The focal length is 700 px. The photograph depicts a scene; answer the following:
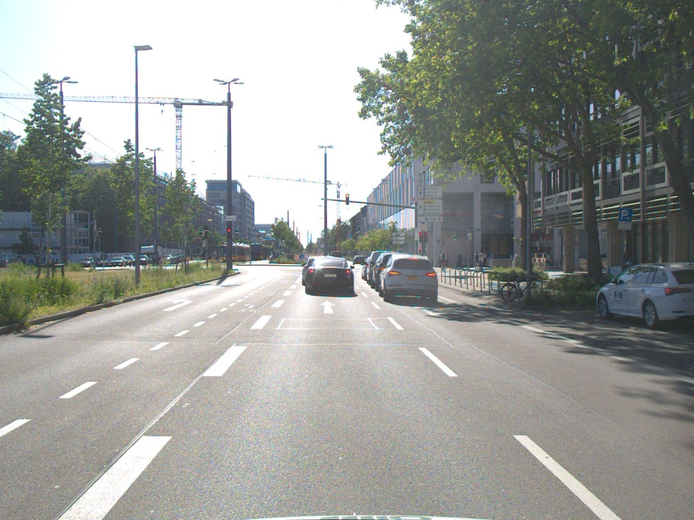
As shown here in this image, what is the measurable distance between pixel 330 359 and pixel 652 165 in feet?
93.1

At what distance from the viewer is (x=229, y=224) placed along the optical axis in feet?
181

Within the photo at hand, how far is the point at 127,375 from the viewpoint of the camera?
28.9 ft

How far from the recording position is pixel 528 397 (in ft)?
25.6

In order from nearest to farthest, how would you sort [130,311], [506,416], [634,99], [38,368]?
1. [506,416]
2. [38,368]
3. [130,311]
4. [634,99]

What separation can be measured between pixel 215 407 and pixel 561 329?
1073 cm

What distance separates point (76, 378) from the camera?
8580 millimetres

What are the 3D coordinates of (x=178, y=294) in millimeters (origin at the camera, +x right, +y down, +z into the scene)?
(-6244, 1211, 25882)

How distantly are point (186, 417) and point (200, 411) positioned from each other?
0.85ft

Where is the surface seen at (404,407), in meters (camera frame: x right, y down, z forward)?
(0.57, 1.40, 7.01)

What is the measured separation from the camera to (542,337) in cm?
1415

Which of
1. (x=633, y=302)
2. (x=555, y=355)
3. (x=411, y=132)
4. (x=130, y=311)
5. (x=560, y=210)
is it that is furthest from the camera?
(x=560, y=210)

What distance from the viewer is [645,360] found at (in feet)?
35.7

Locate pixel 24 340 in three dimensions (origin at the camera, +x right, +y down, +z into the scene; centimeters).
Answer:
(-566, 135, 1223)

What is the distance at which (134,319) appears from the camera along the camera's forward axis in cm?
1659

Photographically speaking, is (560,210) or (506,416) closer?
(506,416)

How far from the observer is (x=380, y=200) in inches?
2196

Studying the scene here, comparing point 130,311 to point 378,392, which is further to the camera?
point 130,311

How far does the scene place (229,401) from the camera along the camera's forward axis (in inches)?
294

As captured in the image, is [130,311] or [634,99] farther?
[634,99]

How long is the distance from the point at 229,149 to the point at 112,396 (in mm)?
49089

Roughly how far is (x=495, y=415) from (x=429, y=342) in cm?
607

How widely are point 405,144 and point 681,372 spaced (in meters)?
23.2
